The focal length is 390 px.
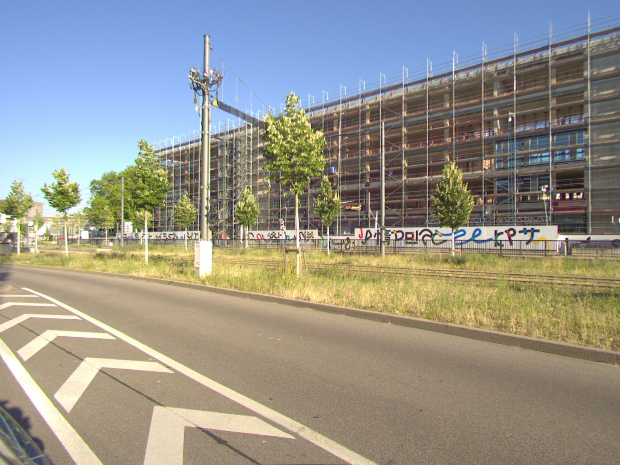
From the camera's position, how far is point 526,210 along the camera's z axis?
3983cm

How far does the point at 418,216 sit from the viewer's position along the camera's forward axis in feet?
155

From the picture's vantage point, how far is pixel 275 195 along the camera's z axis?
63038 mm

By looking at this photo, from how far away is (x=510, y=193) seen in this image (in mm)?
40748

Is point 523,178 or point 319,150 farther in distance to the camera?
point 523,178

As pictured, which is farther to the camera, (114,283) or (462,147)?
(462,147)

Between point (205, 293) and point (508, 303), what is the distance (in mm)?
7190

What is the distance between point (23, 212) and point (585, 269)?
38.6 metres

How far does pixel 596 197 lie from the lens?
36.2m

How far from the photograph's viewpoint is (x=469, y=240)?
36.7 m

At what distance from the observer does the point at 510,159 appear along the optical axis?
41.4m

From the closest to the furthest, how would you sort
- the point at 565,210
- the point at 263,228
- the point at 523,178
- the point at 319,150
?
the point at 319,150 → the point at 565,210 → the point at 523,178 → the point at 263,228

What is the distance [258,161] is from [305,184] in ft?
179

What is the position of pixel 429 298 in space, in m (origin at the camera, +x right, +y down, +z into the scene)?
(2.68, 1.45, 8.68)

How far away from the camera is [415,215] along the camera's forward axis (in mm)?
47471

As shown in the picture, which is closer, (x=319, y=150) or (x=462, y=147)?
(x=319, y=150)

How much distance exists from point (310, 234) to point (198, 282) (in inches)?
1664

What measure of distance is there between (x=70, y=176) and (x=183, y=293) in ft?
66.3

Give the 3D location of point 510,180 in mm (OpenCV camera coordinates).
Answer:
(21229, -5304, 40798)

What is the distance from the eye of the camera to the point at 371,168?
2236 inches

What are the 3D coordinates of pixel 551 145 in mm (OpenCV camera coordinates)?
(23979, -8401, 38268)

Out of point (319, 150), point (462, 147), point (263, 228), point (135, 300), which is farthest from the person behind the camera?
point (263, 228)

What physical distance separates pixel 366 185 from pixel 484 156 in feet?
49.5
